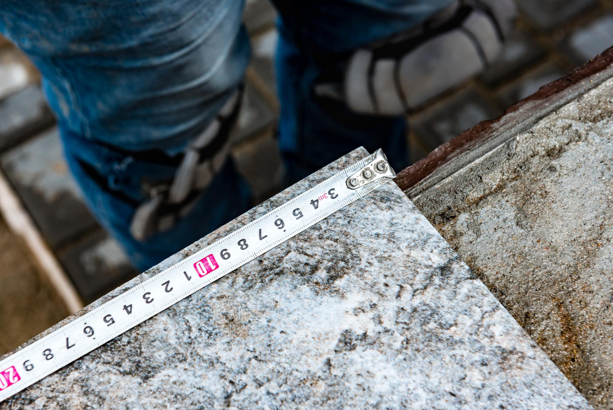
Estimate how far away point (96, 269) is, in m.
1.94
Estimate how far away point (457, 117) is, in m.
2.09
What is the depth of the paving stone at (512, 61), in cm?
215.0
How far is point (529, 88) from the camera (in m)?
2.11
